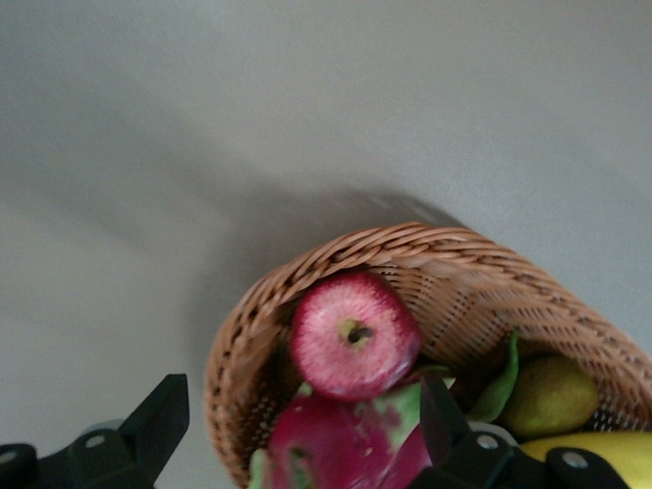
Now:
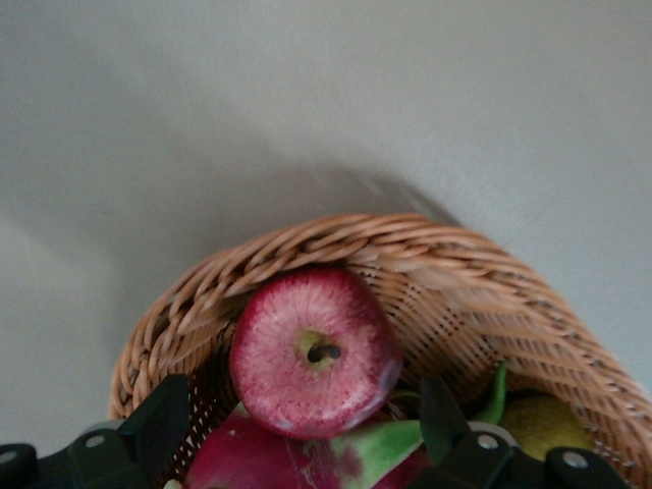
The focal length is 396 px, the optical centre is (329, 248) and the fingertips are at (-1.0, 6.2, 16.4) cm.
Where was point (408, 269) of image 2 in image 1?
[418, 264]
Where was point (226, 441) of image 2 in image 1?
[295, 415]
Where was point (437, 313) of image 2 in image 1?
[450, 297]
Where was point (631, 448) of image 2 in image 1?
[632, 390]
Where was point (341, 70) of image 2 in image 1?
[343, 117]
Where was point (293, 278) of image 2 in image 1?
[329, 282]
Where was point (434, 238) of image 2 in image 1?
[432, 238]
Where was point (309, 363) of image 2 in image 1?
[350, 343]
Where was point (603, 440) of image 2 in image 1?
[610, 386]
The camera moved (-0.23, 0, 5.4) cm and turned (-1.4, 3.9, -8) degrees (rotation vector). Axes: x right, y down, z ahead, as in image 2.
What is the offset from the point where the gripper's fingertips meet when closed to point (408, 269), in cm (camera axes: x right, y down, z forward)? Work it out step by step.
Same point in image 1: (418, 264)
Lens distortion: small
Without the rotation = (418, 264) rotated by (1.4, -3.9, 8) degrees = (388, 264)
Disparity in x = 388 − 408 = -20 px
Pixels from centre = 388 − 329 = 59 px
Depth = (focal length × move right − pixels from centre × move ahead) ÷ disparity = (396 × (-0.23) − 59 × 5.4) ÷ (-20) = (-91.08 − 318.6) ÷ (-20) = -409.68 ÷ (-20) = 20.5 cm
Right of the camera = (x − centre x) × depth ÷ focal length = (408 − 329) × 20.5 ÷ 396 = 4.1 cm
Down from the camera = (y − centre y) × depth ÷ focal length = (269 − 248) × 20.5 ÷ 396 = 1.1 cm
From the fingertips = (right, down, depth) − fingertips = (4.1, 1.1, 20.5) − (-1.0, 6.2, 16.4) = (5.1, -5.1, 4.1) cm
Would closing now pinch that exact spot? no
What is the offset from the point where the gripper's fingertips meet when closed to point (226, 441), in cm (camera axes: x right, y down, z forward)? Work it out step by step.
Same point in image 1: (295, 415)
Lens distortion: small
Without the rotation = (295, 415) rotated by (1.4, -3.9, 8) degrees = (246, 397)
Disparity in y = 397 − 441 = -44 px
Pixels from centre = 397 − 248 = 149 px
Depth = (focal length × move down − pixels from centre × move ahead) ÷ disparity = (396 × 0 − 149 × 5.4) ÷ (-44) = (0 − 804.6) ÷ (-44) = -804.6 ÷ (-44) = 18.3 cm
Right of the camera = (x − centre x) × depth ÷ focal length = (226 − 329) × 18.3 ÷ 396 = -4.8 cm
Down from the camera = (y − centre y) × depth ÷ focal length = (441 − 248) × 18.3 ÷ 396 = 8.9 cm
From the fingertips = (right, down, depth) − fingertips = (-4.8, 8.9, 18.3) − (-1.0, 6.2, 16.4) = (-3.8, 2.7, 1.9) cm
Would closing now pinch that exact spot? no
